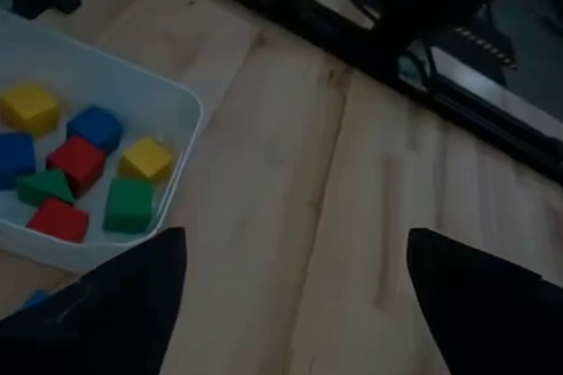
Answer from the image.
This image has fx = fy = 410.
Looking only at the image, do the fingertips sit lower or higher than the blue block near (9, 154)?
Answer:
Lower.
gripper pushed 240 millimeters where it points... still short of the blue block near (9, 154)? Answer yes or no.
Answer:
No.
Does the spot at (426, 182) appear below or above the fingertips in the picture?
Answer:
Above.
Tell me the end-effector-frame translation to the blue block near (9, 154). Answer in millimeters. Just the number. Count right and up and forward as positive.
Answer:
-189, -33, 180
